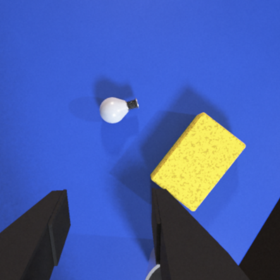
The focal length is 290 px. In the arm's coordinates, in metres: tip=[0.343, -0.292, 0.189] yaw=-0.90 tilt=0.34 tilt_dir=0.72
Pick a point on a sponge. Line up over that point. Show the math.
Sponge: at (197, 161)
Going straight down, the gripper lands at: (128, 164)
Error right in the image ≈ 0.083 m
Error up in the image ≈ 0.006 m
Image right, in the arm's axes = (cos(yaw), sin(yaw)) = (cos(-0.90), sin(-0.90)) = (0.622, -0.783)
Image up, in the arm's axes = (-sin(yaw), cos(yaw)) = (0.783, 0.622)
Move = error right × image right + error up × image up = 0.083 × (0.622, -0.783) + 0.006 × (0.783, 0.622) = (0.056, -0.061) m
Goal = tip + move = (0.343, -0.292) + (0.056, -0.061) = (0.399, -0.353) m
Length of the move = √(0.056² + (-0.061)²) = 0.083 m
Lined up already (within 0.02 m)? 0.083 ≥ 0.02, so no
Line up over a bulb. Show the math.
Bulb: at (116, 108)
Going straight down, the gripper lands at: (128, 164)
Error right in the image ≈ -0.012 m
Error up in the image ≈ 0.068 m
Image right, in the arm's axes = (cos(yaw), sin(yaw)) = (cos(-0.90), sin(-0.90)) = (0.622, -0.783)
Image up, in the arm's axes = (-sin(yaw), cos(yaw)) = (0.783, 0.622)
Move = error right × image right + error up × image up = -0.012 × (0.622, -0.783) + 0.068 × (0.783, 0.622) = (0.046, 0.052) m
Goal = tip + move = (0.343, -0.292) + (0.046, 0.052) = (0.389, -0.240) m
Length of the move = √(0.046² + 0.052²) = 0.069 m
Lined up already (within 0.02 m)? 0.069 ≥ 0.02, so no
